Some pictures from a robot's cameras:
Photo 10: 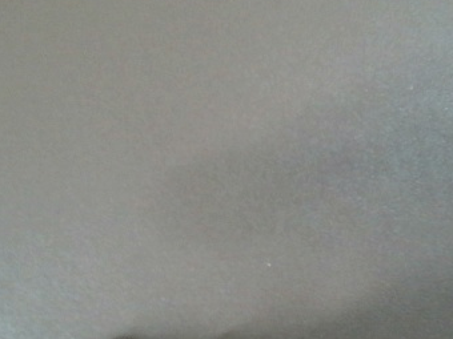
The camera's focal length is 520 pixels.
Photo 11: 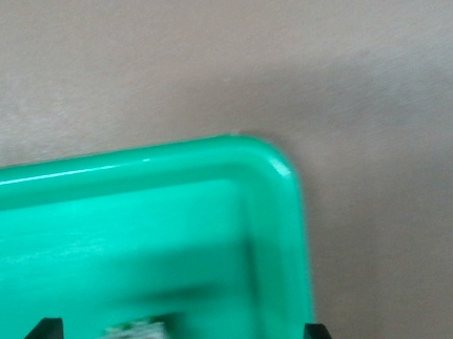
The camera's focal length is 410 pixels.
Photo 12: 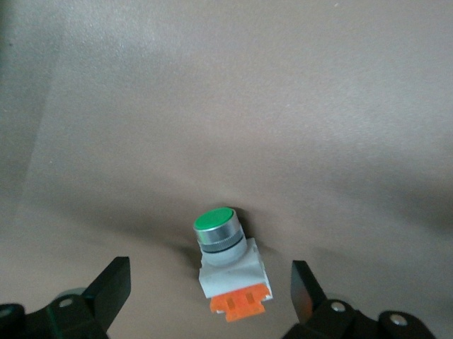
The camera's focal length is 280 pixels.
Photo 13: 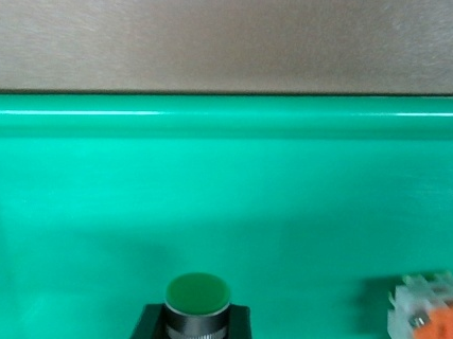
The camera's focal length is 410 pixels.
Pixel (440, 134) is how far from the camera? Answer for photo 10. approx. 6.7 in
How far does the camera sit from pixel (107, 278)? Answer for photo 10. approx. 6.3 in
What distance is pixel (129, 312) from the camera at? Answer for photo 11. approx. 7.9 in
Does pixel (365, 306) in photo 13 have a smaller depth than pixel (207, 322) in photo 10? no
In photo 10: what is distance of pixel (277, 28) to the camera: approx. 6.9 in
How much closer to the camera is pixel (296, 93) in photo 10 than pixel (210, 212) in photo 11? 1.0 in
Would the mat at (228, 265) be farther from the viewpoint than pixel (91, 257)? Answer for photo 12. no
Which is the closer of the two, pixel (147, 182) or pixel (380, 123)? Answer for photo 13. pixel (380, 123)
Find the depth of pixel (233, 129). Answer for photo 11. approx. 7.7 in
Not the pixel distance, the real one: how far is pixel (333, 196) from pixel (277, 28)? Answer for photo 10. approx. 2.3 in
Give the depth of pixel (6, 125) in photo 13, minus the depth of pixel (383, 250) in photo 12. -1.0 in
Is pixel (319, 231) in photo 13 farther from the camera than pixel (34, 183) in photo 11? yes
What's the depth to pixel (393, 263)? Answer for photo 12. approx. 7.2 in
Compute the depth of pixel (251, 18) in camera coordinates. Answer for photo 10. approx. 7.0 in
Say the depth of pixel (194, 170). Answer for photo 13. approx. 7.2 in
